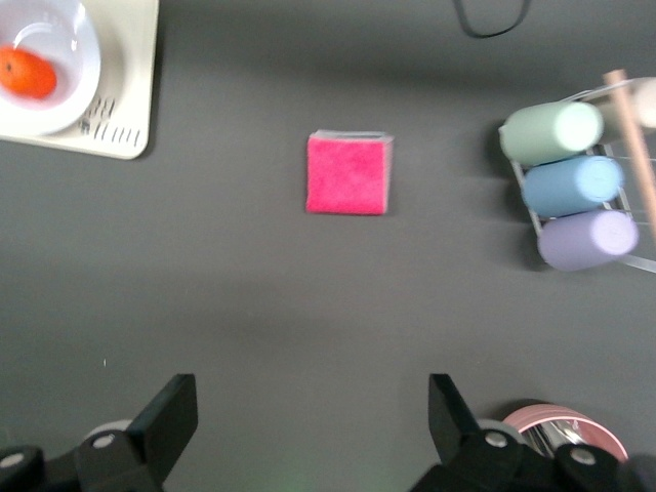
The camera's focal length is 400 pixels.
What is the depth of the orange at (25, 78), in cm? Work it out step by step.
Actual size ≈ 6.1 cm
Edges: (23, 95), (30, 52)
Apparent size = √((30 − 23)² + (95 − 52)²) = 44 px
Distance = focal length × actual size ÷ apparent size = 400 × 6.1 ÷ 44 = 55.5 cm
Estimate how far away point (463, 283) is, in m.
0.62
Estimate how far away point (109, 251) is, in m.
0.65
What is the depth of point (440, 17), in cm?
56.7
